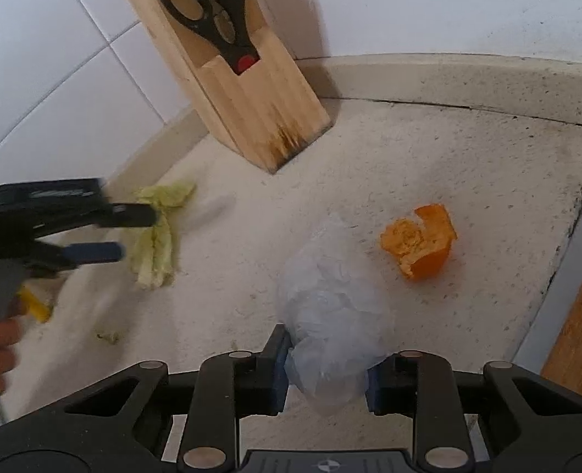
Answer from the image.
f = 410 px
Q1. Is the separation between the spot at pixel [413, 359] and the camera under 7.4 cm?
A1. no

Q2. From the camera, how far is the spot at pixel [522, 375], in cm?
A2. 7.7 cm

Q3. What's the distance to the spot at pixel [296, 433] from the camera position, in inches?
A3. 7.0 in

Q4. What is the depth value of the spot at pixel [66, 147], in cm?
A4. 40.5 cm

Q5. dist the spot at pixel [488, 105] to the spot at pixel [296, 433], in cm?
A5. 25.1 cm

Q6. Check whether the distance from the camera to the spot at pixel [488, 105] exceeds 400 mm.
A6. no

